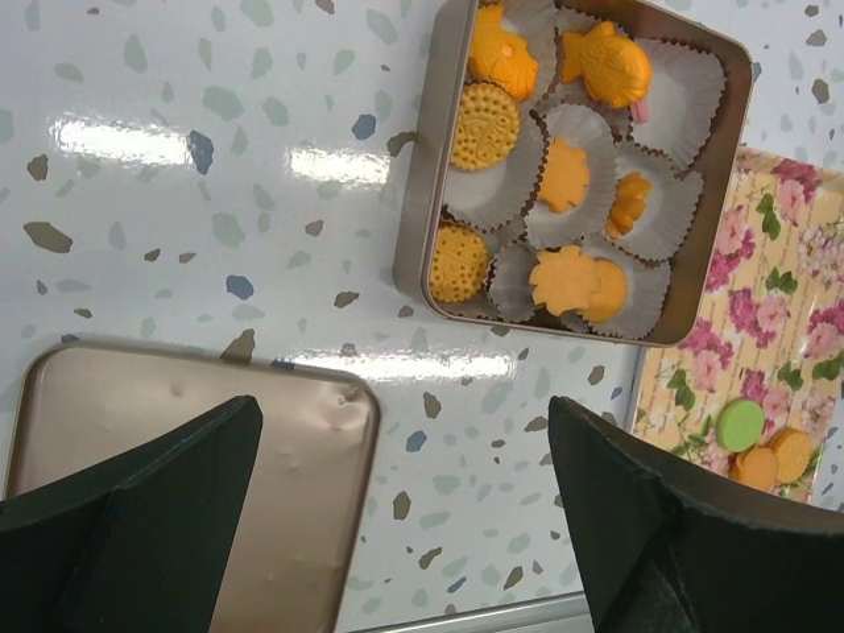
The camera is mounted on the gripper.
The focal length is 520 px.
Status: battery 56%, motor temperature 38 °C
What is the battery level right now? 56%
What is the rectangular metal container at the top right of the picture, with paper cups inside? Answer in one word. Tin
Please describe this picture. Two dark gripper fingers reach over a speckled white surface with a metal tin of orange cookie-like pieces in paper cups, a flat metal tray or lid at the lower left, and a floral-patterned item at the right.
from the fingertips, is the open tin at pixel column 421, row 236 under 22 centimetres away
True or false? True.
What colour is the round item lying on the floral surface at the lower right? Green, with orange ones beside it
